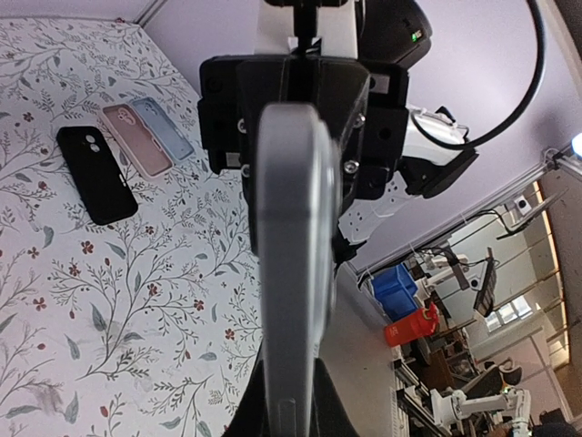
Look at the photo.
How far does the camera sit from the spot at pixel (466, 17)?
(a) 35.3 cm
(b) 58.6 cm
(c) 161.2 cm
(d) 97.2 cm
b
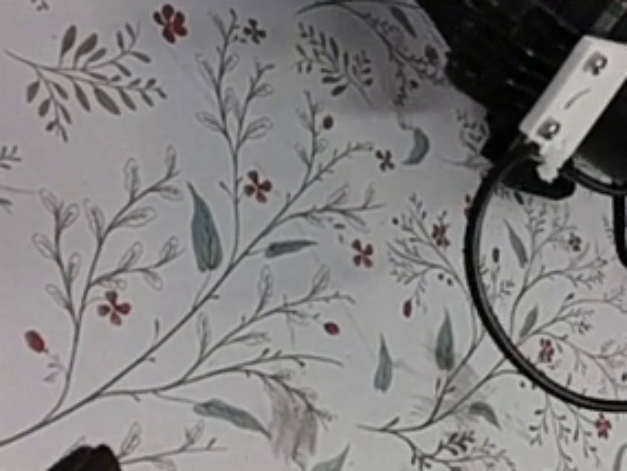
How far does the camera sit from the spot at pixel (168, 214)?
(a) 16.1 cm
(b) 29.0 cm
b
